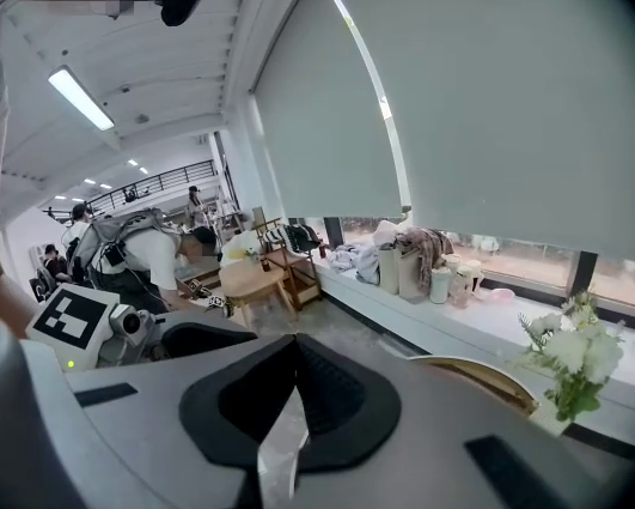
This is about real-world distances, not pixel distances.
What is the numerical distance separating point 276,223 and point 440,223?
1.84m

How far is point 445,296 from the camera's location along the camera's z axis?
744mm

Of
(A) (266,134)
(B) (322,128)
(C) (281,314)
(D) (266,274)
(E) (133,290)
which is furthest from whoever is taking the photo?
(A) (266,134)

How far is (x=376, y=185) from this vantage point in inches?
41.15

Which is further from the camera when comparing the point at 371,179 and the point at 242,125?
the point at 242,125

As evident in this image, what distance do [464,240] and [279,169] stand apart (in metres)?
2.03

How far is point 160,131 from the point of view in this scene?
2.10 metres

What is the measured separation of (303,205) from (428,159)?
4.556ft

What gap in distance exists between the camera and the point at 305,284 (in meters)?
1.79

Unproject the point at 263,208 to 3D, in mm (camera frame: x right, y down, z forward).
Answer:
(-806, -688, 2590)

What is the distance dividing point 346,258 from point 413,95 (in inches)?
44.16

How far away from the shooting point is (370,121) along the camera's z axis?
87.2cm

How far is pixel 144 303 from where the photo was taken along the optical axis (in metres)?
0.84

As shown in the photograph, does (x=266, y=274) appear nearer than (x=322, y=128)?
No

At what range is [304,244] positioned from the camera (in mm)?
1515

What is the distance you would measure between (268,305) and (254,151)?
2011mm

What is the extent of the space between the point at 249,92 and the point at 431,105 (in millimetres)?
2521

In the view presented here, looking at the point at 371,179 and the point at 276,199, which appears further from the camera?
the point at 276,199

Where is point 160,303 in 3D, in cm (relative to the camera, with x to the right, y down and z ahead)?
(-101.6, 33.9, 91.6)

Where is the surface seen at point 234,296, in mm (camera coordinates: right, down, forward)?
(-585, 307, 1197)

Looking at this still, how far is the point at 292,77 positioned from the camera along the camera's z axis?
1.17 m

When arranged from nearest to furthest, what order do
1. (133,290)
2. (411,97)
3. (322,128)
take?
(411,97) < (133,290) < (322,128)

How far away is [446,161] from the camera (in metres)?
0.66
